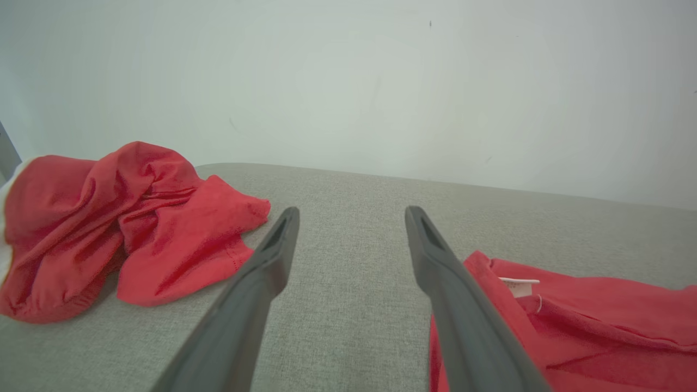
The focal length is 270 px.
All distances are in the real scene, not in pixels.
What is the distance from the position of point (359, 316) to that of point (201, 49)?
0.605 meters

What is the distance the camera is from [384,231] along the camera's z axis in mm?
301

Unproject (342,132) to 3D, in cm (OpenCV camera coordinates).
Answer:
(-1.1, -16.8, 58.8)

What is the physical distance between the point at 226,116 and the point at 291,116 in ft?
0.484

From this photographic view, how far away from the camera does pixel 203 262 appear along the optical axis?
23.0 centimetres

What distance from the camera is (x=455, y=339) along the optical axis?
0.069 m

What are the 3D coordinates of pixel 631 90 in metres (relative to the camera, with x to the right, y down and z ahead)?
(0.574, -0.238, 0.499)

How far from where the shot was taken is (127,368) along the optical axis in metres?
0.174

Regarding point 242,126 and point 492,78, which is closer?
point 492,78

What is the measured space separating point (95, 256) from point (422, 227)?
0.253 meters

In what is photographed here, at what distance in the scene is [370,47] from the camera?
509mm

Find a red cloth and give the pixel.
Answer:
(135, 229)

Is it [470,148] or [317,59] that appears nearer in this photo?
[317,59]

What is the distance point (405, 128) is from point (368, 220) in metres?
0.333

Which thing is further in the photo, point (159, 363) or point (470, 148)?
point (470, 148)

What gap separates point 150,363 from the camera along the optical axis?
17.7 centimetres

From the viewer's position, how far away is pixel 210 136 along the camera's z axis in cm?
61.7

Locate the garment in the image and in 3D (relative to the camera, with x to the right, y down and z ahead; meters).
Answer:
(571, 327), at (0.165, 0.088, 0.188)

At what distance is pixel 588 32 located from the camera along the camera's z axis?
464 millimetres
